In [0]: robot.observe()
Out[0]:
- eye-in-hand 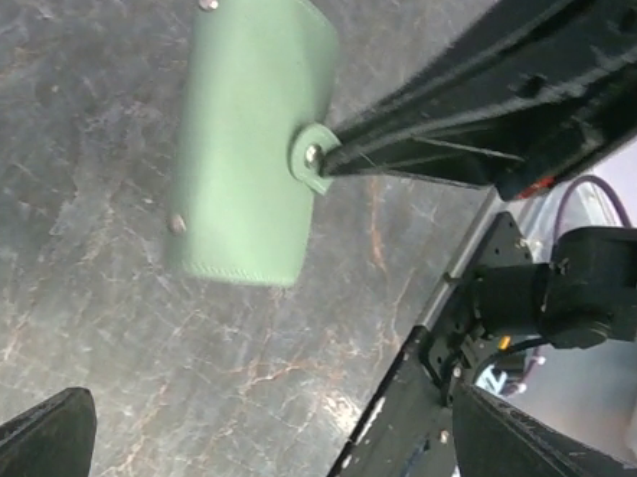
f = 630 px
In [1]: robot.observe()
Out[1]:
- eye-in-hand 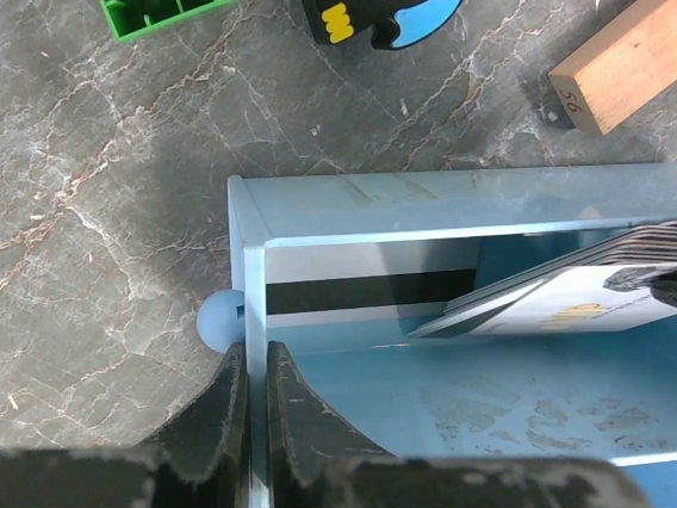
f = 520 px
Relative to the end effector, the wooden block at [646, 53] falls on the right.
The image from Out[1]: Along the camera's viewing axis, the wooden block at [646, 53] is 6.2 inches out.
